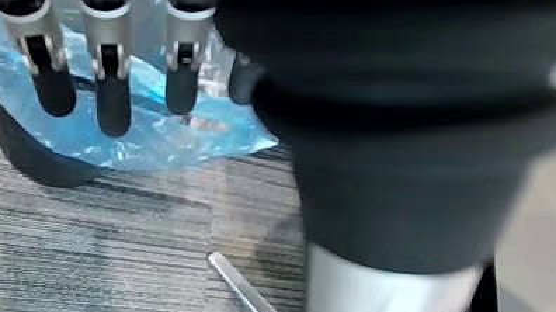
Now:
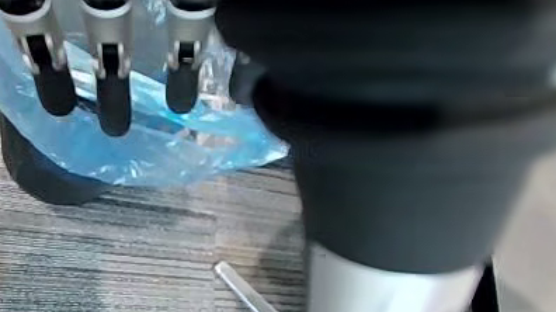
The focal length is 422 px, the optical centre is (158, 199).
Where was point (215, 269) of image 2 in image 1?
[209, 258]
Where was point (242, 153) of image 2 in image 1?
[230, 139]
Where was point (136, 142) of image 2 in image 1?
hidden
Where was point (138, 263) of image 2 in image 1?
[130, 249]
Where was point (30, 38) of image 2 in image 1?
on the gripper
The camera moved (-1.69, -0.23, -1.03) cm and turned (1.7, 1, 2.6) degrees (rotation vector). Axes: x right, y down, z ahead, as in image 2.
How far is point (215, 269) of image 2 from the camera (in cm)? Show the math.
In image 1: (209, 258)
Lens distortion: small
Without the rotation = (209, 258) rotated by (-1.7, -1, -2.6) degrees = (205, 268)
Parallax in x = 205 − 215 = -10 px
Pixels from centre = 205 − 158 = 47 px
Depth = (focal length × move right − pixels from centre × move ahead) ÷ parallax = (422 × (-1.69) − 47 × (-1.03)) ÷ (-10) = (-713.18 − (-48.41)) ÷ (-10) = -664.77 ÷ (-10) = 66.5 cm
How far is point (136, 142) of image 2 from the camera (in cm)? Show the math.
In image 1: hidden, so can't triangulate
Estimated depth ≈ 31.6 cm
